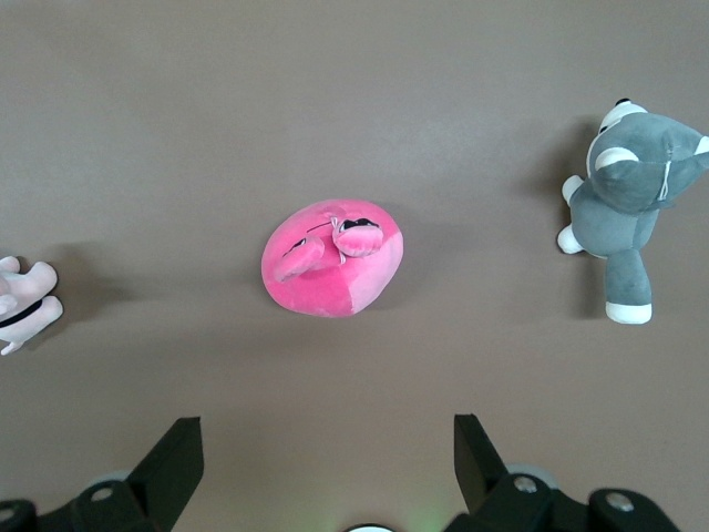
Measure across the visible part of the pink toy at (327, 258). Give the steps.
Physical size ≈ 18.0 cm
Edge pixels: (263, 258), (401, 258)
Apparent size = 401 - 263 = 138 px
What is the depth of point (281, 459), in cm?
69.3
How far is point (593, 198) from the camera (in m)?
0.54
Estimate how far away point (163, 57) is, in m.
0.60
